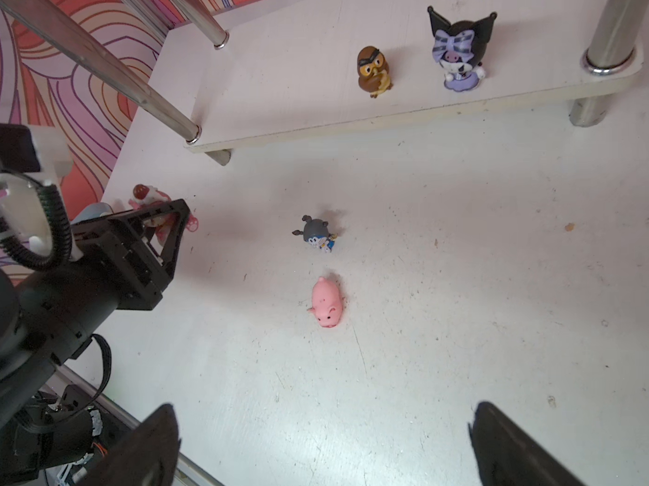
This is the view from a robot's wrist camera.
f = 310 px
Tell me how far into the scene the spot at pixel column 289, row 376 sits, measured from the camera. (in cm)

approximately 35.7 cm

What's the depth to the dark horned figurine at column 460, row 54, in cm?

approximately 24.7 cm

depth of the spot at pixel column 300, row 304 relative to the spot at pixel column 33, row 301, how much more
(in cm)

approximately 17.6 cm

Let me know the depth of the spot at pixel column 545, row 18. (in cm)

approximately 27.7 cm

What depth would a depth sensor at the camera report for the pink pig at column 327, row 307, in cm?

approximately 33.5 cm

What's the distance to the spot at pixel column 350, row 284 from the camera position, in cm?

approximately 35.7 cm

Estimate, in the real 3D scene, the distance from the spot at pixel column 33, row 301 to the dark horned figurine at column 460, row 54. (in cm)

approximately 34.7 cm

